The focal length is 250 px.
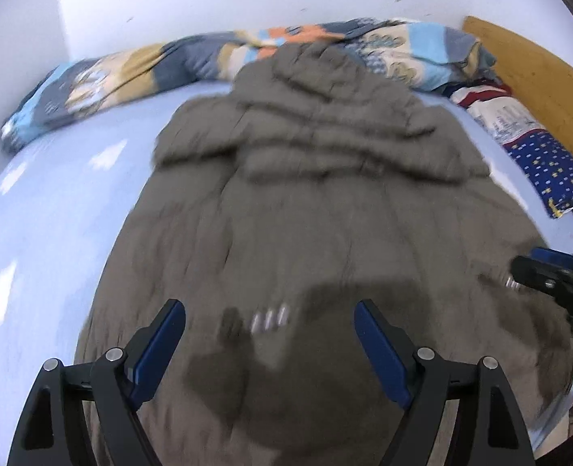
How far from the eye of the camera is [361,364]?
0.464ft

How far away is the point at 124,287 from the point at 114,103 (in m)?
0.592

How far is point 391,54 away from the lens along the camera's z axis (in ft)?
1.656

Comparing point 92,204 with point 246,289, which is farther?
point 92,204

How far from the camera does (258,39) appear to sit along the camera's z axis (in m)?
0.512

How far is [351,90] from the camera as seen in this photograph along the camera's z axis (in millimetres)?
270

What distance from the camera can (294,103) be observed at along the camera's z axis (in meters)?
0.259

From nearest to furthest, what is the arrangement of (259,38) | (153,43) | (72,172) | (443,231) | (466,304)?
1. (466,304)
2. (443,231)
3. (72,172)
4. (259,38)
5. (153,43)

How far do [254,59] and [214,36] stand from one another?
0.474 ft

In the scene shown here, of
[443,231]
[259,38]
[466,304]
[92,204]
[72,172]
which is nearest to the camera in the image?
[466,304]

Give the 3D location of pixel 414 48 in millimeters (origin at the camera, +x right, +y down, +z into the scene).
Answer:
(378, -525, 495)

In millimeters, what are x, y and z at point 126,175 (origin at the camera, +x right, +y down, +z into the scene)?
(-225, -82, 294)

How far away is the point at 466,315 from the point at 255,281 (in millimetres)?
177

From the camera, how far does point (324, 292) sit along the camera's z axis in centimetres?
17.1

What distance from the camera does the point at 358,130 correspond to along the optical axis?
24.5cm

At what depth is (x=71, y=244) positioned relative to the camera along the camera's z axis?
8.50 inches

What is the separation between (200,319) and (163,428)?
8.5 centimetres

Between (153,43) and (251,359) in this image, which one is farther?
(153,43)

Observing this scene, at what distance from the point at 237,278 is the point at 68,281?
198mm

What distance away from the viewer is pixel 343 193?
233mm

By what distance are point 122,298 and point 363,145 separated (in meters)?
0.259

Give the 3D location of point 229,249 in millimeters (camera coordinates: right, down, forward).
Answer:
(-45, 13, 192)

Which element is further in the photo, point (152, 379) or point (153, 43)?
point (153, 43)
